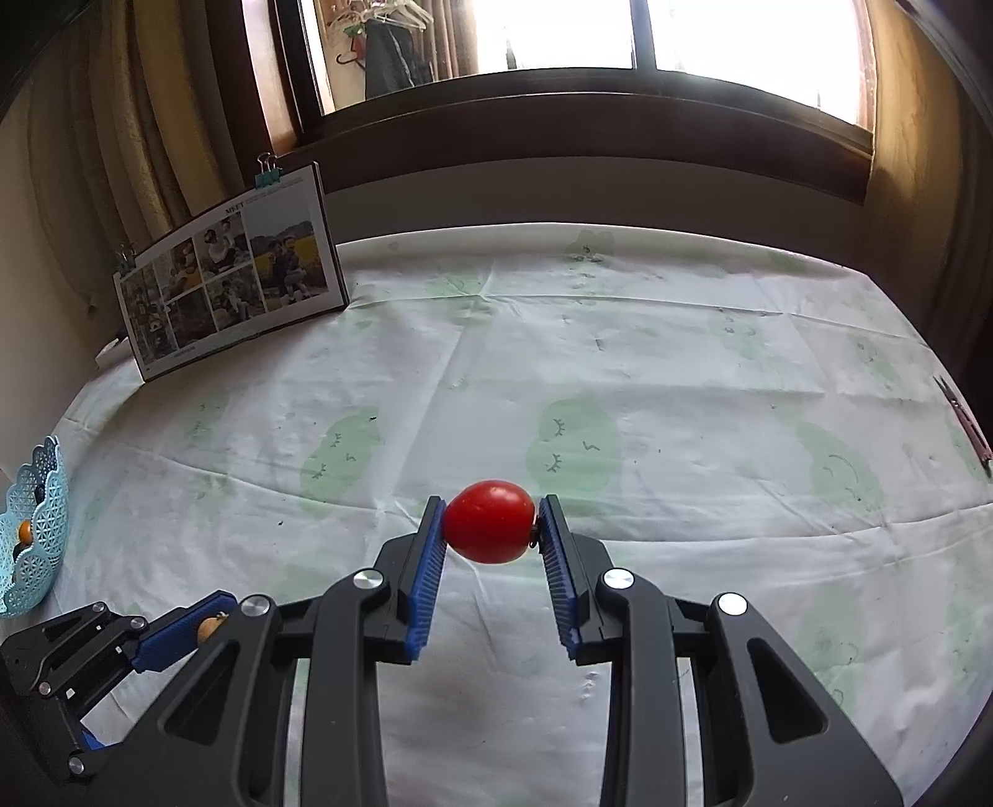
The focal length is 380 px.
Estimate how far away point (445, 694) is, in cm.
10.7
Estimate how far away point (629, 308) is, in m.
0.26
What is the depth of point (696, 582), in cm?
12.3
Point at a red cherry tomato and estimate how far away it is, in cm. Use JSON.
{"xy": [488, 522], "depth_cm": 10.7}
